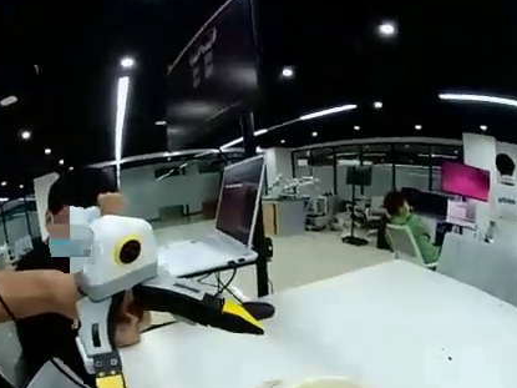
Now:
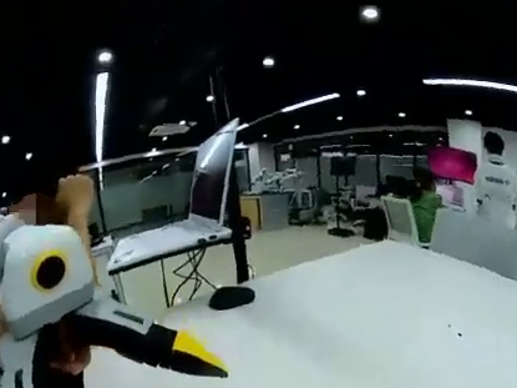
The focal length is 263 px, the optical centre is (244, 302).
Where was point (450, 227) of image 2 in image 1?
[456, 250]
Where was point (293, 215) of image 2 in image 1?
[309, 221]
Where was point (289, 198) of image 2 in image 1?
[305, 205]
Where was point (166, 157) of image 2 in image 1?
[184, 158]
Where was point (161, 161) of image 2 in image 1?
[179, 161]
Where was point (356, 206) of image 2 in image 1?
[371, 216]
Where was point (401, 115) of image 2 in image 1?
[417, 127]
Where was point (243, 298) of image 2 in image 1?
[264, 313]
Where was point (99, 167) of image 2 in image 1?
[117, 164]
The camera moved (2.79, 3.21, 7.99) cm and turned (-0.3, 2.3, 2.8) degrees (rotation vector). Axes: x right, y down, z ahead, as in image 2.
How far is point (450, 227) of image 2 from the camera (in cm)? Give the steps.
In image 1: (456, 250)
Lens distortion: too large to triangulate
Depth ≈ 79.6 cm
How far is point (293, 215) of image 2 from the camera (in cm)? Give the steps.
In image 1: (309, 221)
Lens distortion: small
With the camera's turn undone = (309, 221) rotated by (0.3, -2.3, -2.8) degrees = (294, 217)
Shift in y = 217 - 215 = 2 px, too small to triangulate
Depth ≈ 500.8 cm
